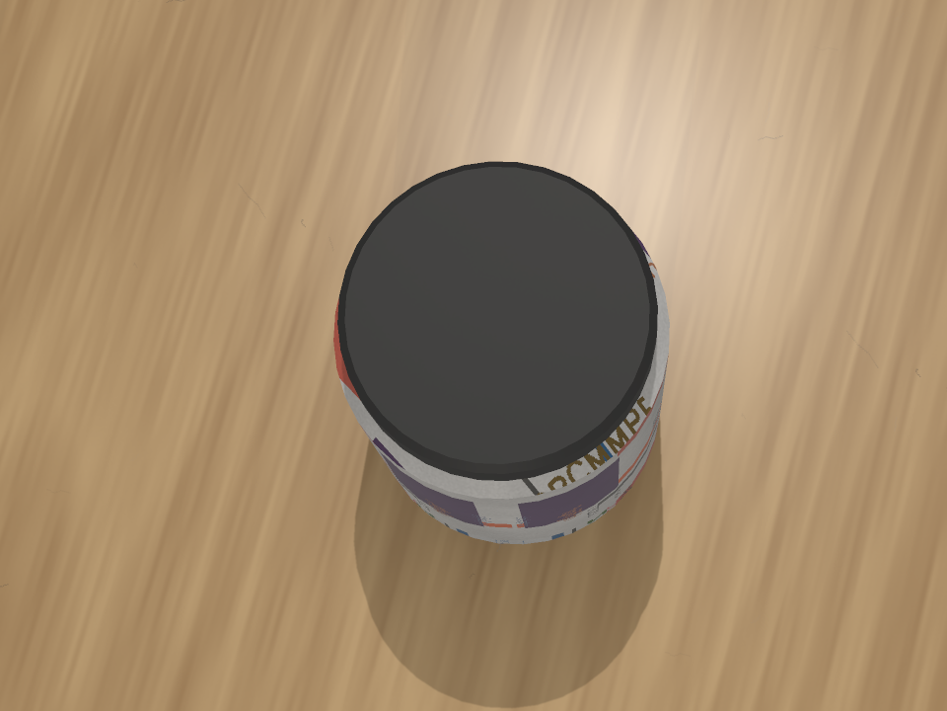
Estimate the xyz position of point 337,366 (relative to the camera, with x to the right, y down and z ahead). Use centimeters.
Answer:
(-3.3, 0.3, 49.9)

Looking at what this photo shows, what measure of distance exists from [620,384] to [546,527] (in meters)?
0.09

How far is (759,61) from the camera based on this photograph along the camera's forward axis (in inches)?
24.04

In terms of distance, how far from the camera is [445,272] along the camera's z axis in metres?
0.48

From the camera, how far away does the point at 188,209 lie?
61.2 centimetres

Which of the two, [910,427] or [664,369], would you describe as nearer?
[664,369]

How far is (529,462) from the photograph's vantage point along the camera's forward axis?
47.1cm

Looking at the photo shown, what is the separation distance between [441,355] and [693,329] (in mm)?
138

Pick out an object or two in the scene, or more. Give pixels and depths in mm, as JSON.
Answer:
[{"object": "jar", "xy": [505, 350], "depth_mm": 477}]

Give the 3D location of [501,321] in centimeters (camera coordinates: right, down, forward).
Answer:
(0.7, -0.8, 47.9)

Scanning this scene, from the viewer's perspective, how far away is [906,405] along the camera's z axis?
586 millimetres

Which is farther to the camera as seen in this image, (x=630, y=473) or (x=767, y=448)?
(x=767, y=448)

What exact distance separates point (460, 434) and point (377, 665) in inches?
5.10

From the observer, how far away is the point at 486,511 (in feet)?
1.68

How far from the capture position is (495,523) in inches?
21.13

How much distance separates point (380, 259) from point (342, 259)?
123 mm

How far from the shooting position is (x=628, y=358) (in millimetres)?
475
